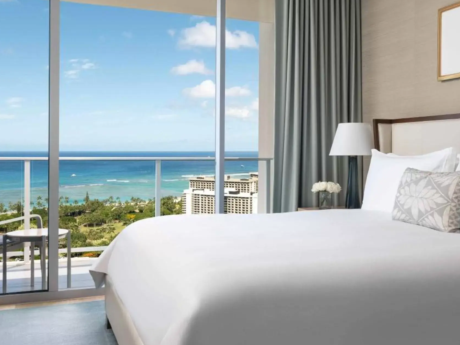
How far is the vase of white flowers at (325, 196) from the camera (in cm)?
451.2
